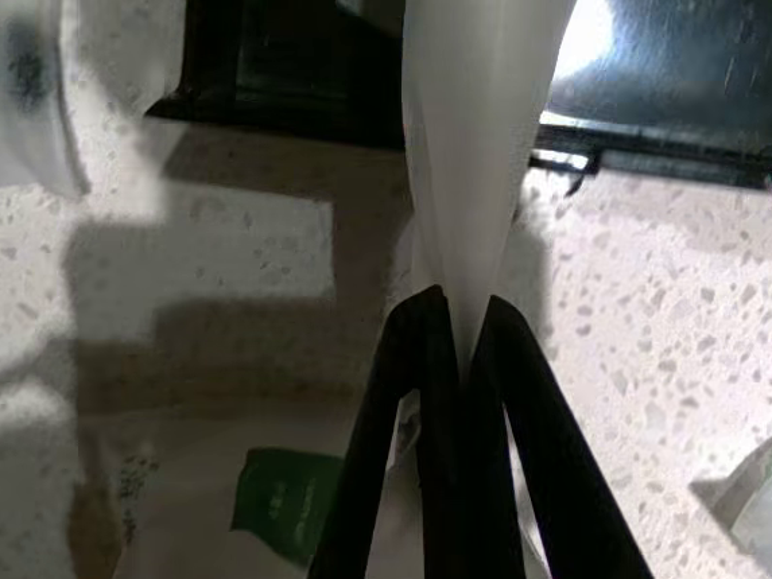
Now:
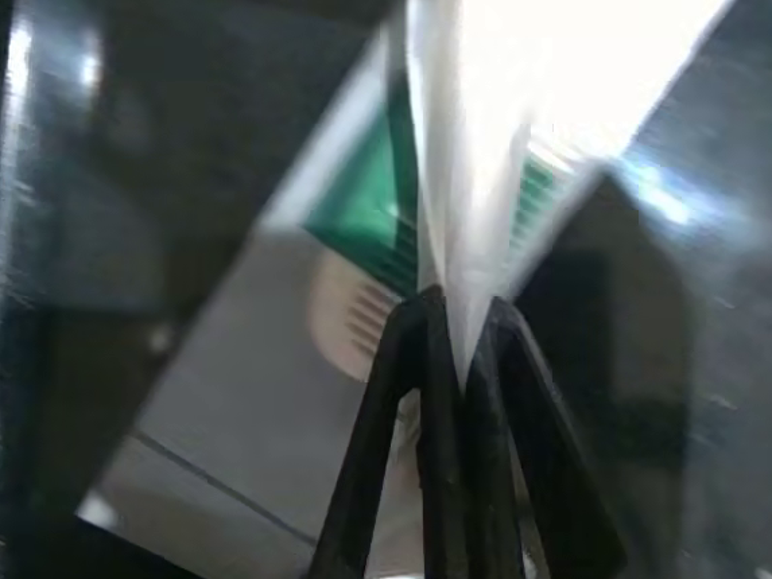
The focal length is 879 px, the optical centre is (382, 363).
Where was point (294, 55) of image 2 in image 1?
out of view
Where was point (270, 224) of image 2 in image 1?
out of view
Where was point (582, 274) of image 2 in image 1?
out of view
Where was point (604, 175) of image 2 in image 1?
out of view
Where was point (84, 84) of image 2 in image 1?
out of view
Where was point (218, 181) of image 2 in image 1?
out of view
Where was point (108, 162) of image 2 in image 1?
out of view
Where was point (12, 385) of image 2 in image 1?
out of view
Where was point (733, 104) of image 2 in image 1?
out of view
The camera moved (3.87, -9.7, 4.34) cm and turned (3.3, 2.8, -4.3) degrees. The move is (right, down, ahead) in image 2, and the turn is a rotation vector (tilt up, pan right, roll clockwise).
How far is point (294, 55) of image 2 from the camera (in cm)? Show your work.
Same point in image 1: out of view, so can't triangulate
Depth ≈ 14.4 cm
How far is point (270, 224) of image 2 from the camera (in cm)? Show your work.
Same point in image 1: out of view, so can't triangulate
Depth ≈ 15.1 cm
